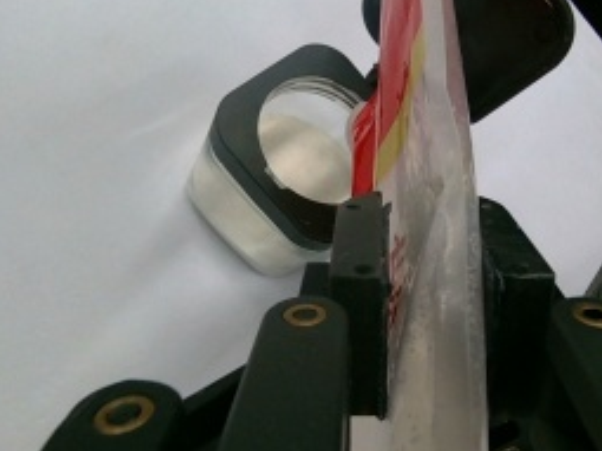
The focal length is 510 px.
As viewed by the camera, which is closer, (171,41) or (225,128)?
(225,128)

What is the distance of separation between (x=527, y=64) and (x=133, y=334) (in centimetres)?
20.5

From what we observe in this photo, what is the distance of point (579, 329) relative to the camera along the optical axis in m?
0.067

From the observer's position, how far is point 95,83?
0.890 ft

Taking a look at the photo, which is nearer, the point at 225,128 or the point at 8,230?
the point at 225,128

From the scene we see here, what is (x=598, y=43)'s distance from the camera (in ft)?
1.363

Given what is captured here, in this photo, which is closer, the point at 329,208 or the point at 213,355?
the point at 329,208

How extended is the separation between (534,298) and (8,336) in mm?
226

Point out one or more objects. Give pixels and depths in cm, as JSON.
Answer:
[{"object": "white-covered desk", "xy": [17, 182], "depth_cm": 24.8}]

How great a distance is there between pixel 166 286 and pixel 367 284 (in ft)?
0.636

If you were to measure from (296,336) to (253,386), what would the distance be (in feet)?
0.036

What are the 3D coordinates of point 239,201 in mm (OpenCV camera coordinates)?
(-25, -10, 220)

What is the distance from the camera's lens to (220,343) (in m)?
0.258

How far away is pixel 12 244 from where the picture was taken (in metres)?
0.241

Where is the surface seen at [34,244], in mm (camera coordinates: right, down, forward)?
(-117, 8, 243)

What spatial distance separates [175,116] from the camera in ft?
0.919

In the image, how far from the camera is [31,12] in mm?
270

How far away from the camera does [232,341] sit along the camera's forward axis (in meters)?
0.261
